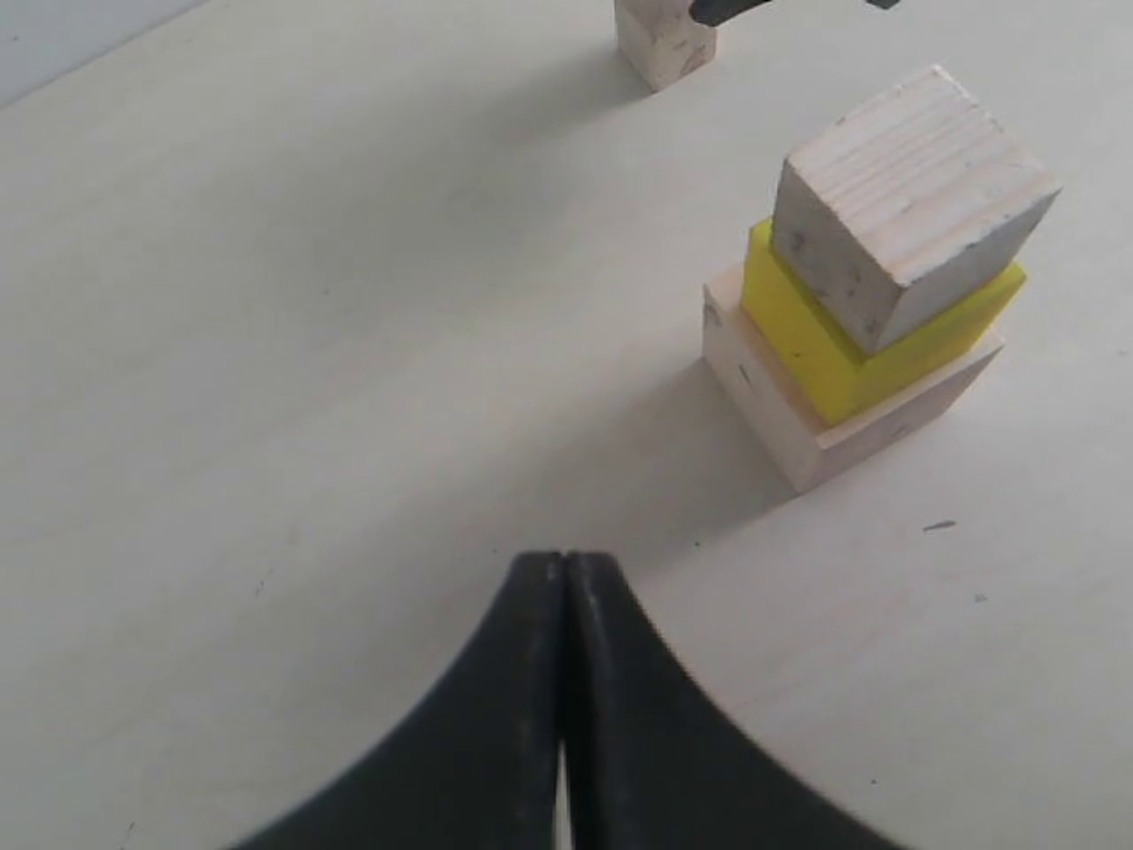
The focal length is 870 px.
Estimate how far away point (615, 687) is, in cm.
8.2
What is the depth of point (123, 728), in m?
0.400
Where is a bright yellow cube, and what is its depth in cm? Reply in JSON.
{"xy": [843, 379], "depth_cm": 27.9}
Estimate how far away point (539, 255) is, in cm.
45.6
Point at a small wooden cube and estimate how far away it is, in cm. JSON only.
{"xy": [811, 452], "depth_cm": 33.5}
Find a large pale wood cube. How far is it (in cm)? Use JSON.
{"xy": [914, 199], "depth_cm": 22.7}
